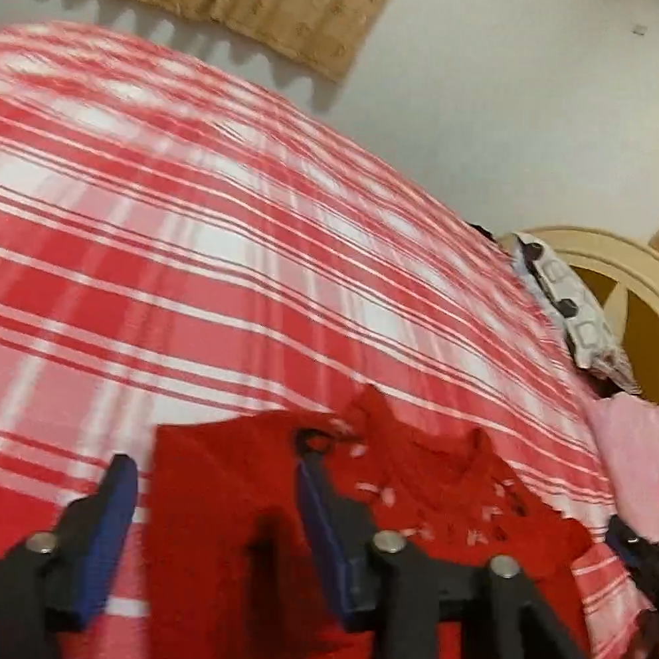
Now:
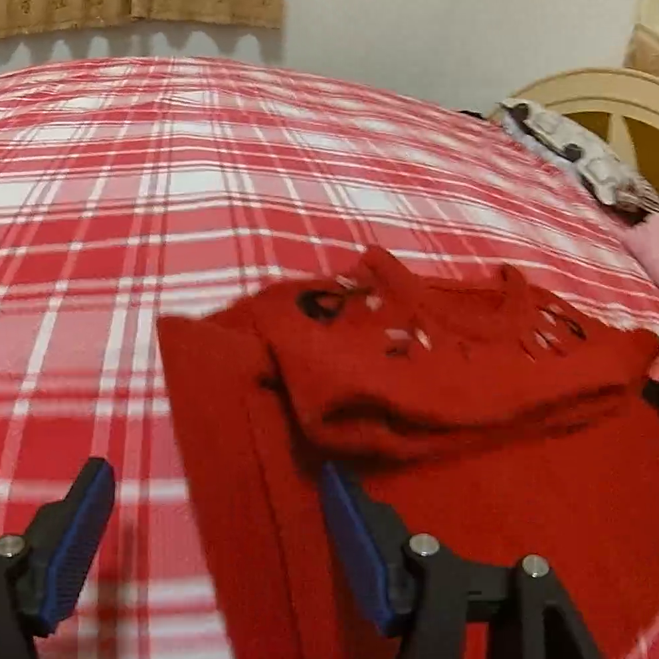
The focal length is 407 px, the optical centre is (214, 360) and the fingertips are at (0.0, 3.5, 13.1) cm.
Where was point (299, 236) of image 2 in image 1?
[307, 350]
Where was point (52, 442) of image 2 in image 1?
[9, 524]
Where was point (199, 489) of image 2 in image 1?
[156, 603]
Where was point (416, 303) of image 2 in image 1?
[393, 459]
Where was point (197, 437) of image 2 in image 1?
[164, 561]
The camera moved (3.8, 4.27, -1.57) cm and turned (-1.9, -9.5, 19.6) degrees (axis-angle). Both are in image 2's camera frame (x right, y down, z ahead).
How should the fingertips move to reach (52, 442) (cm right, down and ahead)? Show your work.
Match in image 1: (9, 524)
Lens distortion: too large to triangulate
Depth ≈ 16.1 cm
Right of the camera ≈ -6.9 cm
Down from the camera ≈ 3.5 cm
Offset = (right, down, depth) - fingertips = (-6.9, 3.5, 16.1) - (0.0, 3.5, 13.1) = (-6.9, 0.0, 3.0) cm
Between the fingers? no
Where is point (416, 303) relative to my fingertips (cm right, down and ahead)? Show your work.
Match in image 1: (393, 459)
Lens distortion: large, but it mostly cancels out here
With the camera's turn undone = (393, 459) rotated by (1.9, 9.5, -19.6) degrees = (502, 370)
Shift in x = 502 - 416 = 86 px
Pixels from centre = 502 - 214 = 288 px
Depth = (focal length * move right - pixels from centre * move ahead) / shift = (407 * 3.8 - 288 * (-1.57)) / 86 = (1546.6 - (-452.16)) / 86 = 1998.76 / 86 = 23.2 cm
Right of the camera ≈ 12.7 cm
Down from the camera ≈ -3.6 cm
Offset = (right, down, depth) - fingertips = (12.7, -3.6, 23.2) - (0.0, 3.5, 13.1) = (12.7, -7.1, 10.1) cm
Between the fingers? no
